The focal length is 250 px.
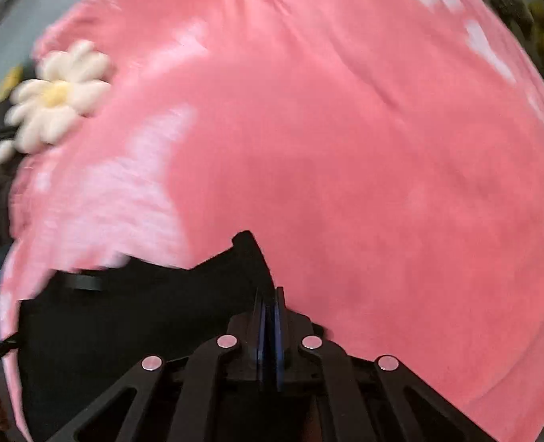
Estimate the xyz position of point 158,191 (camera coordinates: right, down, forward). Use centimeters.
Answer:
(-11.3, -3.0, 22.5)

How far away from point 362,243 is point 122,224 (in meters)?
0.222

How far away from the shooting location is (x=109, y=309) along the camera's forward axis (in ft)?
0.564

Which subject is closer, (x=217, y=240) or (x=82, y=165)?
(x=217, y=240)

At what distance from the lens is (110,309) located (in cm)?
17.2

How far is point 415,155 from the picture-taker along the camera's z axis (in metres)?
0.201

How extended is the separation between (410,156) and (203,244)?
0.202 meters

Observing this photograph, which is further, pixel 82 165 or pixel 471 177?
pixel 82 165

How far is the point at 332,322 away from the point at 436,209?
0.125m

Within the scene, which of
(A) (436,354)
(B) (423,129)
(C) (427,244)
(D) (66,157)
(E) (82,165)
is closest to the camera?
(A) (436,354)

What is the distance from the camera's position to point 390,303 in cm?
14.5

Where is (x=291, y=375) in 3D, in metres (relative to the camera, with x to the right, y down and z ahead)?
(0.006, 0.048, 0.065)

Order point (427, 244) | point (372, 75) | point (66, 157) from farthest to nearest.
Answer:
point (66, 157)
point (372, 75)
point (427, 244)

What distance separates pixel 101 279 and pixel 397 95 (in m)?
0.372

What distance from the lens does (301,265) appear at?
0.166m

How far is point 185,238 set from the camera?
189mm

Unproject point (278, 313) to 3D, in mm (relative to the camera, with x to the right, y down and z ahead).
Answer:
(3, 38, 96)

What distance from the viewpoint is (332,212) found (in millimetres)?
185

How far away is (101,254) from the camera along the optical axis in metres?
0.202

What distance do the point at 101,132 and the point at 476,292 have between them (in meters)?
0.614

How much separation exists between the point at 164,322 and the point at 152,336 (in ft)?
0.057

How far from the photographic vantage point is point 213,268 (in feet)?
0.554
